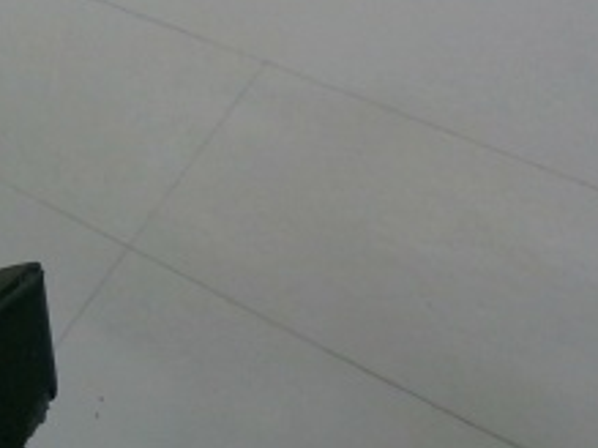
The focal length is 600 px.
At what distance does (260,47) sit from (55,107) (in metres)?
0.085

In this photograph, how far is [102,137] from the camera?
22.6 centimetres

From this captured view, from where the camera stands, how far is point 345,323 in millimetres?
186

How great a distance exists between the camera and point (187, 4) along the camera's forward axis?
0.845 ft

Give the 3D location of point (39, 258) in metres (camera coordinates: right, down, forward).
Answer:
(-0.089, 0.012, 0.202)

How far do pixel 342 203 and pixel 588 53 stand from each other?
0.117 m

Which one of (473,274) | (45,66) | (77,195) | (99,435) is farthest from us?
(45,66)

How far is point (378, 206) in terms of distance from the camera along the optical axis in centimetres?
20.6

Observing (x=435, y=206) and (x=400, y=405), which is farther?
(x=435, y=206)

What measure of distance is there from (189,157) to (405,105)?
0.083 metres

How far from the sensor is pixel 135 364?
183 millimetres

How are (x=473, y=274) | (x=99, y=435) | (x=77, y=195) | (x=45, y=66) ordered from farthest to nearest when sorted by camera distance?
(x=45, y=66)
(x=77, y=195)
(x=473, y=274)
(x=99, y=435)

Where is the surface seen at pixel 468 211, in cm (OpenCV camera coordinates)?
(5.7, -0.4, 20.3)

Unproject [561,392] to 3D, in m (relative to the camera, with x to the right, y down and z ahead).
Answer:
(0.077, 0.050, 0.173)

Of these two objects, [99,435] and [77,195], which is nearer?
[99,435]

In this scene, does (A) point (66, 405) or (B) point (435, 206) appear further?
(B) point (435, 206)

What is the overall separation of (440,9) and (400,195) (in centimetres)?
9.1

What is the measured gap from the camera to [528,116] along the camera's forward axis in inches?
8.74

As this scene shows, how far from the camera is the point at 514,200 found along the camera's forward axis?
8.07 inches

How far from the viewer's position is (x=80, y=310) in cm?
19.2

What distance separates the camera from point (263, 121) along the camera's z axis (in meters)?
0.226

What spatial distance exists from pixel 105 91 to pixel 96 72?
0.45 inches

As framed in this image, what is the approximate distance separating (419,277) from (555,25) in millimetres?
126
